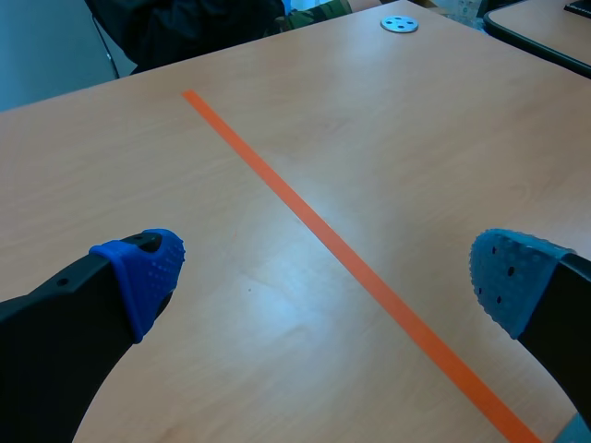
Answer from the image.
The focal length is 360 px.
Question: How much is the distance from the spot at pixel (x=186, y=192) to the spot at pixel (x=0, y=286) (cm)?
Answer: 19.2 centimetres

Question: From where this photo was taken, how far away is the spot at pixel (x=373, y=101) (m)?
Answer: 0.529 metres

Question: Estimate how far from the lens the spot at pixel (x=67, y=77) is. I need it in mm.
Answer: 1000 millimetres

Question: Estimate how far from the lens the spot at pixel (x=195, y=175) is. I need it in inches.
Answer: 16.7 inches

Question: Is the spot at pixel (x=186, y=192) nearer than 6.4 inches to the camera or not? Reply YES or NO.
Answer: NO

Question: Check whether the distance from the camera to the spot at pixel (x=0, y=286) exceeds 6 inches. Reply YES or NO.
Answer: YES

